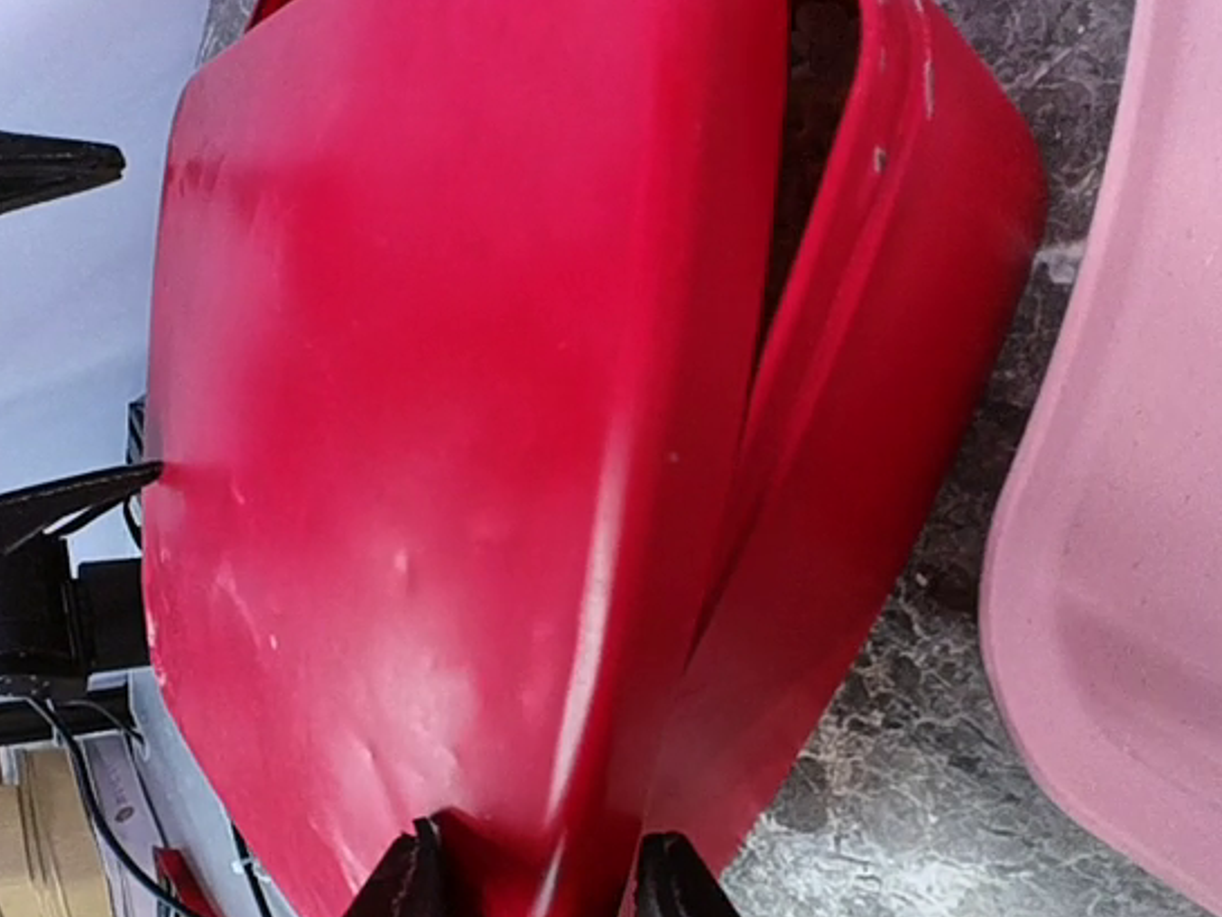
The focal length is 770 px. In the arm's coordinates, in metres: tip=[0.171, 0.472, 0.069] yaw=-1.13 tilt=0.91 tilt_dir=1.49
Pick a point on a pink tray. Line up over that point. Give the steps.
Pink tray: pixel (1128, 608)
Going straight down, the gripper lands at: (540, 866)
Error right in the image ≈ 0.060 m
Error up in the image ≈ 0.034 m
Image right, in the arm's axes = (cos(yaw), sin(yaw)) = (cos(-1.13), sin(-1.13)) = (0.427, -0.904)
Image up, in the arm's axes = (-sin(yaw), cos(yaw)) = (0.904, 0.427)
Move = error right × image right + error up × image up = 0.060 × (0.427, -0.904) + 0.034 × (0.904, 0.427) = (0.056, -0.040) m
New position = tip + move = (0.171, 0.472) + (0.056, -0.040) = (0.227, 0.432) m
Length of the move = √(0.056² + (-0.040)²) = 0.069 m
Lined up already (within 0.02 m)? 0.069 ≥ 0.02, so no
